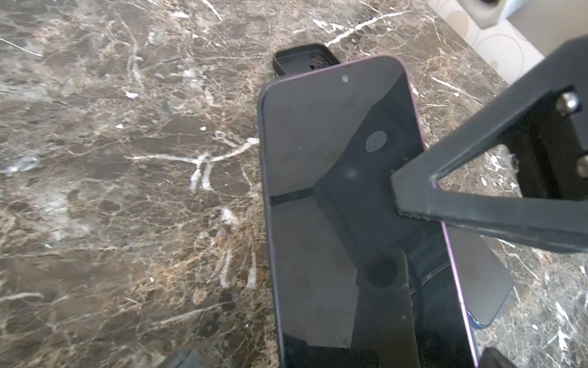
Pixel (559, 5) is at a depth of 4.3 inches.
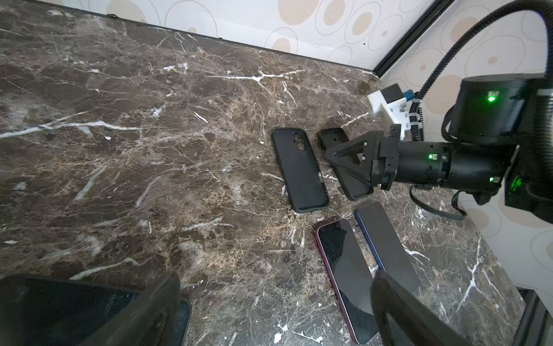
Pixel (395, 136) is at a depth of 9.8 inches.
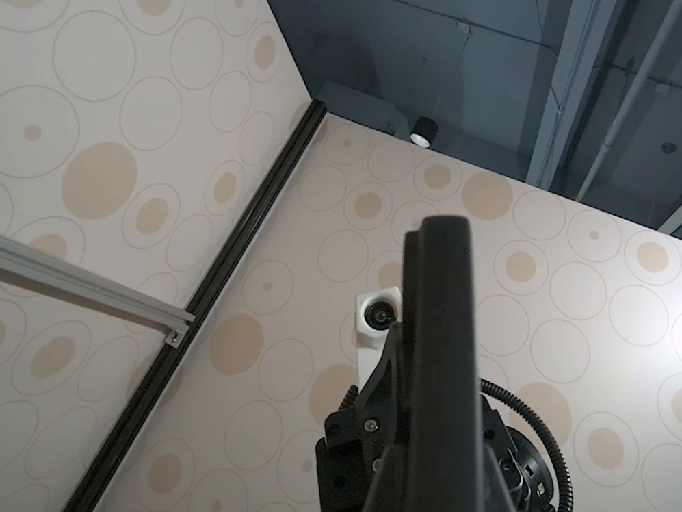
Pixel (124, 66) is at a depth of 26.0 inches.
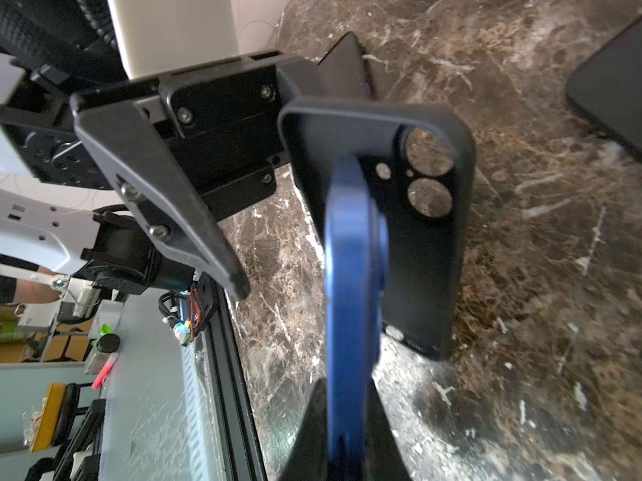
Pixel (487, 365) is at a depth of 5.7 inches.
